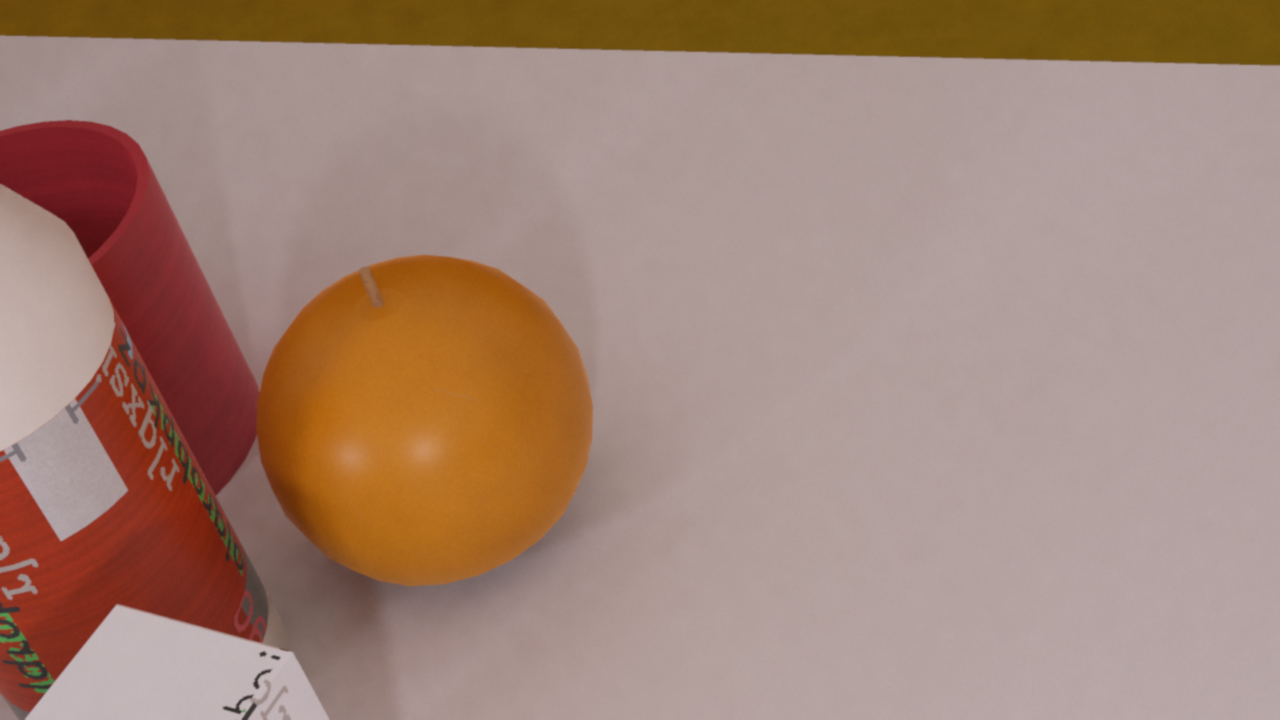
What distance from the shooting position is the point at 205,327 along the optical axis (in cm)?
49.6

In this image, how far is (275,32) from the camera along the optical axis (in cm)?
262.9

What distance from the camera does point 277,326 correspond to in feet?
1.82

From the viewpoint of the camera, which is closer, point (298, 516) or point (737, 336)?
point (298, 516)

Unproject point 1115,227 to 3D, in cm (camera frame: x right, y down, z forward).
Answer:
(12.5, -3.5, 50.3)

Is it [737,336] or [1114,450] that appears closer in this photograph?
[1114,450]

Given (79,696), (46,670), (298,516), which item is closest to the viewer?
(79,696)

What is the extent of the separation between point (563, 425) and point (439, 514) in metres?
0.04

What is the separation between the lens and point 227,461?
50.7 centimetres

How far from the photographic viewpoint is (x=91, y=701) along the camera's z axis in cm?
33.9

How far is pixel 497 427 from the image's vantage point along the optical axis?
16.49 inches

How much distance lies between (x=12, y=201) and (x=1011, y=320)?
0.803 ft

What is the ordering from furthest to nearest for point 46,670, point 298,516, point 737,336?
point 737,336
point 298,516
point 46,670

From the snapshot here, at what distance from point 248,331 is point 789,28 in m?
1.86

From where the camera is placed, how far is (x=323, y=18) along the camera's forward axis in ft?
8.62

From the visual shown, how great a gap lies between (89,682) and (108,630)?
0.01m

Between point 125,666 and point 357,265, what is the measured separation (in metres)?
0.24

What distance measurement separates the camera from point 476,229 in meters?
0.57

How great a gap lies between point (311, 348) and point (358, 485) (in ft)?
0.11

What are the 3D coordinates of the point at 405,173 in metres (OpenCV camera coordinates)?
(-0.073, -0.058, 0.598)

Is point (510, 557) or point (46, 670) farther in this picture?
point (510, 557)

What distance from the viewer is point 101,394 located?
0.38 m

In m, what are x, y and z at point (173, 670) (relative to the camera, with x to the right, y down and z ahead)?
(-0.083, 0.055, 0.340)
